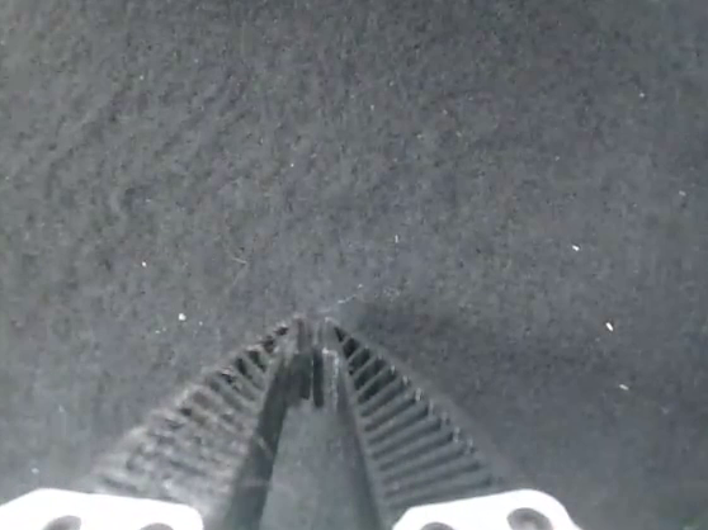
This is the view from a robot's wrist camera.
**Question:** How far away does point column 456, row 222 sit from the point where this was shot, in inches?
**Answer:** 6

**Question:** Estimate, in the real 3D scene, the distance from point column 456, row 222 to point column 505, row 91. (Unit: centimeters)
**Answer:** 3

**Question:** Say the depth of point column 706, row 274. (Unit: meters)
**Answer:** 0.14

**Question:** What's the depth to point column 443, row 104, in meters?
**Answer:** 0.14

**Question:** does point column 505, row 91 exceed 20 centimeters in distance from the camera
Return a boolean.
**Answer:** False

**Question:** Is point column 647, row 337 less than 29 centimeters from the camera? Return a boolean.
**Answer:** True

